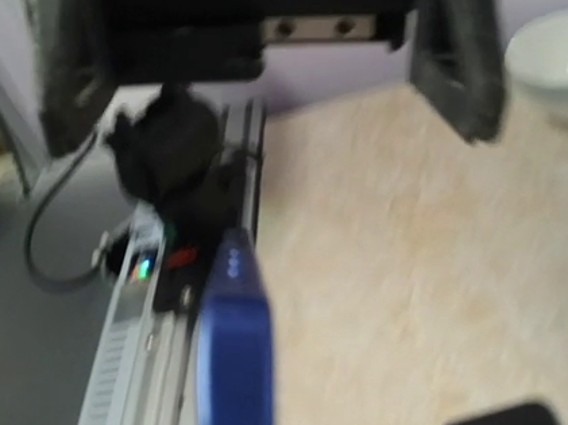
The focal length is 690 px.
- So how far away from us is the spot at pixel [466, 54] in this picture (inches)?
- 6.1 inches.
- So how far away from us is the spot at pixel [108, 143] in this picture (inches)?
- 20.5 inches.
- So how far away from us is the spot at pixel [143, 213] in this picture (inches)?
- 26.9 inches.
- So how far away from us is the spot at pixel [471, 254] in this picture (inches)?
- 19.9 inches.
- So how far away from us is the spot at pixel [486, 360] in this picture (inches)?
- 17.0 inches.
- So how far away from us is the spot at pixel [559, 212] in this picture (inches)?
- 20.0 inches.
